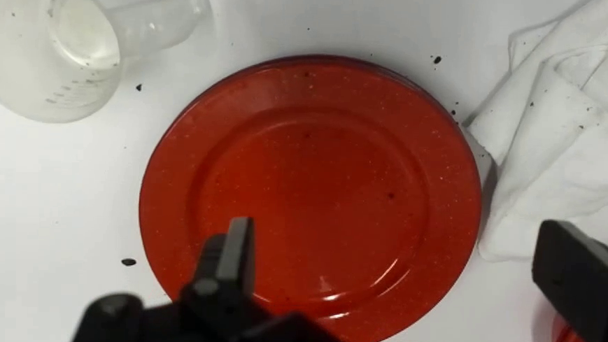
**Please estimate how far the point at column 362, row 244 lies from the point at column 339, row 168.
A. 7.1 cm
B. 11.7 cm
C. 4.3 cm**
A. 7.1 cm

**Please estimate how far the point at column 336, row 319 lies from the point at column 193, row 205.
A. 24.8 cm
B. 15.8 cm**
B. 15.8 cm

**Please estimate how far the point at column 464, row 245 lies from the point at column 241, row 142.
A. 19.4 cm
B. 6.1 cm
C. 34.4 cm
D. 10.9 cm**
A. 19.4 cm

